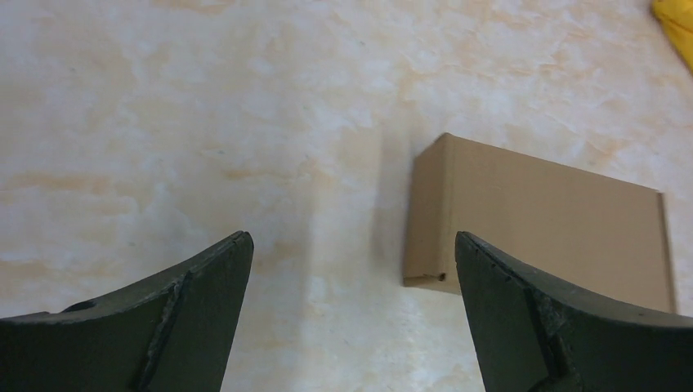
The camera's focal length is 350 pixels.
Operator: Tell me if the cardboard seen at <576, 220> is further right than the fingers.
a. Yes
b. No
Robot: a
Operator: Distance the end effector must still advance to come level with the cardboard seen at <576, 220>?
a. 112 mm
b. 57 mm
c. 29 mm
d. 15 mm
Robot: b
